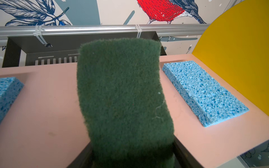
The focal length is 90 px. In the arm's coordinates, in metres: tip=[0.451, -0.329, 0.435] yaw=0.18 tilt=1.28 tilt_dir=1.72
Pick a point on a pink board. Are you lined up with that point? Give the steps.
Pink board: at (48, 104)
Spot straight below the gripper: (132, 141)
Error right in the image ≈ -0.113 m
Error up in the image ≈ 0.038 m
Image right, in the arm's axes = (cos(yaw), sin(yaw)) = (cos(0.18), sin(0.18)) = (0.984, 0.179)
Image up, in the arm's axes = (-sin(yaw), cos(yaw)) = (-0.179, 0.984)
Move = error right × image right + error up × image up = -0.113 × (0.984, 0.179) + 0.038 × (-0.179, 0.984) = (-0.118, 0.017) m
New position = tip + move = (0.451, -0.329) + (-0.118, 0.017) = (0.333, -0.312) m
Distance to move = √((-0.118)² + 0.017²) = 0.119 m
Lined up (within 0.02 m)? 0.119 ≥ 0.02, so no
